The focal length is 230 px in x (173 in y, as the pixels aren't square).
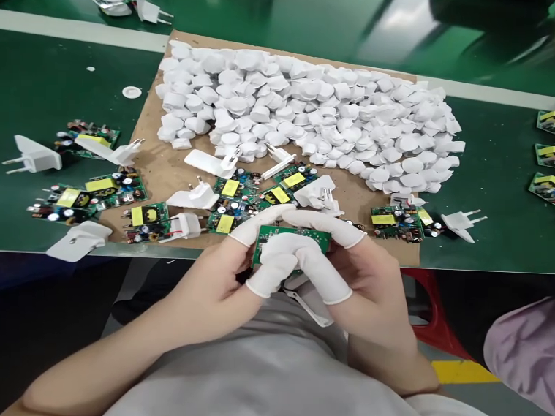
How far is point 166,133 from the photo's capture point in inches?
9.41

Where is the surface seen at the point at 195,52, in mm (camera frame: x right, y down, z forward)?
(-97, -245, 244)

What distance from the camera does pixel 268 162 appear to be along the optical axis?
0.28 meters

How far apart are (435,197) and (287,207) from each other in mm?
255

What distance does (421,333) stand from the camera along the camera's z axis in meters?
0.77

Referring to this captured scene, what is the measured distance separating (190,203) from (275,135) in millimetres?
141

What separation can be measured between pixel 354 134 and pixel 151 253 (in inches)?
11.35

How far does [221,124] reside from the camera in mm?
231

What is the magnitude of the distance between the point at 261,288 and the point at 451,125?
1.024 ft

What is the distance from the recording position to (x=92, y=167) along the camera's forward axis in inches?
10.16

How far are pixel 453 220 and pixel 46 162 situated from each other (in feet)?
1.55

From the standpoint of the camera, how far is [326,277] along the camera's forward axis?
15.9 cm

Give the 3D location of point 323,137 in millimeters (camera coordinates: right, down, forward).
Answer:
(55, -112, 264)

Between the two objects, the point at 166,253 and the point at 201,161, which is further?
the point at 166,253

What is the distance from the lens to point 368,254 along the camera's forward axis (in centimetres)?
15.6

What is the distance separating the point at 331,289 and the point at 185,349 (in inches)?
8.02

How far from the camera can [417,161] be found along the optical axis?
27.5cm

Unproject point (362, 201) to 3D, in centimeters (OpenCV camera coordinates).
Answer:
(11.0, -1.3, 30.1)

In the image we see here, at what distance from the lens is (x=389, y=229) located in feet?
0.94
